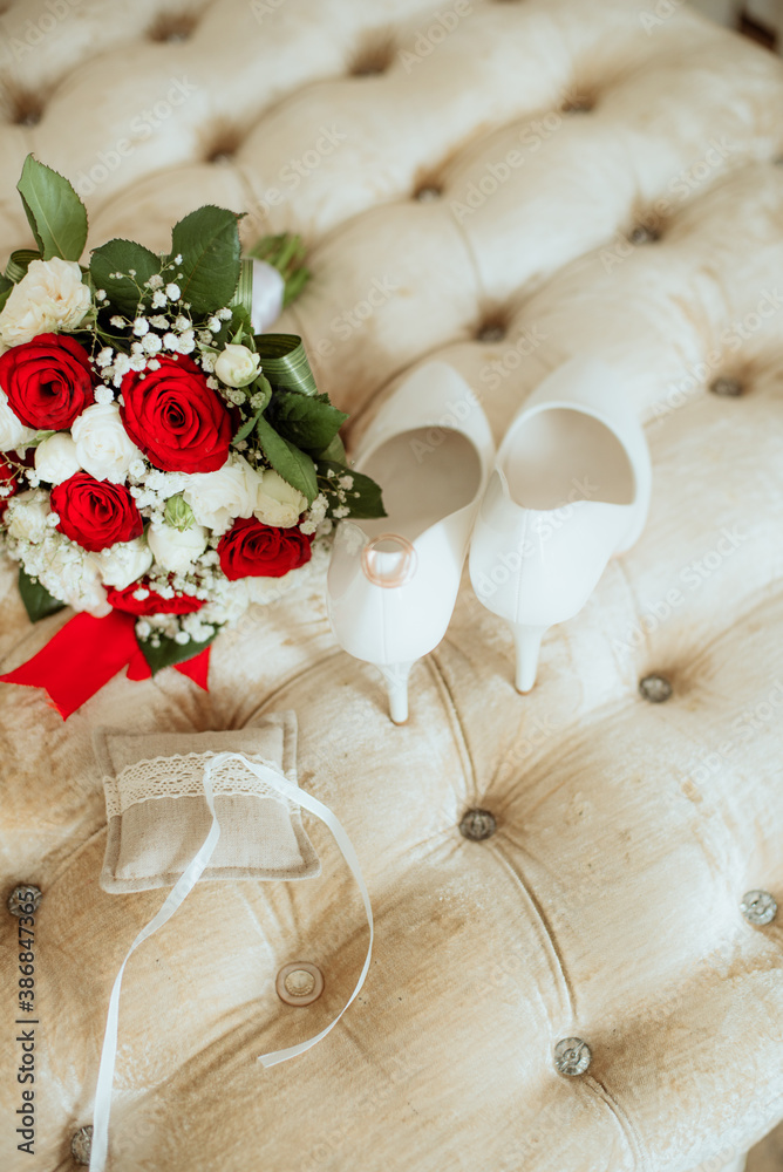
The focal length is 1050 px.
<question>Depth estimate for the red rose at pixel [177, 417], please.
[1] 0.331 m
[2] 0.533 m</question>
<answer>2</answer>
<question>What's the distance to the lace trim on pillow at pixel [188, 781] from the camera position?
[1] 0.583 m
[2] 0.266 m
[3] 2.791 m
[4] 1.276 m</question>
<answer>1</answer>
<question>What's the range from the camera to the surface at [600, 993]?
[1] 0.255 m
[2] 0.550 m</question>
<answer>2</answer>
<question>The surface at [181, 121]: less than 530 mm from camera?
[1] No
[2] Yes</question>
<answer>1</answer>
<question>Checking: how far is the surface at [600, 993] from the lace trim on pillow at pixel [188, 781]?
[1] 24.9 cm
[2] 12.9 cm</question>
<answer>1</answer>
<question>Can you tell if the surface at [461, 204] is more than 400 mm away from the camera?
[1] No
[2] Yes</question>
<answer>2</answer>
